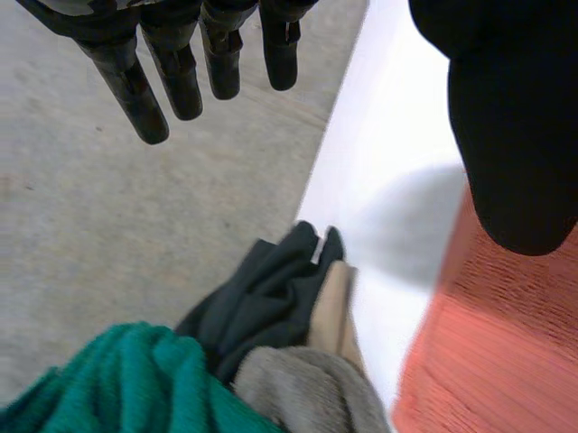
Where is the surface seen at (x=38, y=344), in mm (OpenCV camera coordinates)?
(-358, 178, 499)

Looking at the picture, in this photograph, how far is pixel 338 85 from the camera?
0.58 metres

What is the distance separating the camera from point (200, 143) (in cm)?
53.8

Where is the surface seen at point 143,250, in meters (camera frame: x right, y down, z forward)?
(-0.218, 0.046, 0.526)

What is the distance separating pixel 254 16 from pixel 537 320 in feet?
1.84

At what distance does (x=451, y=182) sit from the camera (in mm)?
225

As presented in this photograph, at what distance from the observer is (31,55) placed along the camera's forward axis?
478 mm

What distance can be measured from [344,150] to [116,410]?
0.35 metres

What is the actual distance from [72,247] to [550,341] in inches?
21.71

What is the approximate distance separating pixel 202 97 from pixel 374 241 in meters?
0.37

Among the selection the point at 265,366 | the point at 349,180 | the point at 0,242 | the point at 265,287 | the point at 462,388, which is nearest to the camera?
the point at 462,388

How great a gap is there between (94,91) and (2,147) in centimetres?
14.2

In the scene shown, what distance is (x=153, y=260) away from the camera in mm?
531

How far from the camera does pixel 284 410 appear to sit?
0.22 metres

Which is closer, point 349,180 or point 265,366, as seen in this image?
point 265,366

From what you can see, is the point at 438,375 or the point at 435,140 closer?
the point at 438,375

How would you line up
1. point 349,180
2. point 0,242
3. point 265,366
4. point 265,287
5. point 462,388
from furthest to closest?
point 0,242
point 349,180
point 265,287
point 265,366
point 462,388

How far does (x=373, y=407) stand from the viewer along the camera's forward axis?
211mm

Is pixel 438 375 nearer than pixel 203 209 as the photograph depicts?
Yes

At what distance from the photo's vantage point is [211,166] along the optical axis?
0.54 m

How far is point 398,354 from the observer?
0.22m

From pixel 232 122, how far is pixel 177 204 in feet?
0.50

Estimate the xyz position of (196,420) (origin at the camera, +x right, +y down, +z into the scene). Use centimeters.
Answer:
(-5.9, 12.8, 22.4)
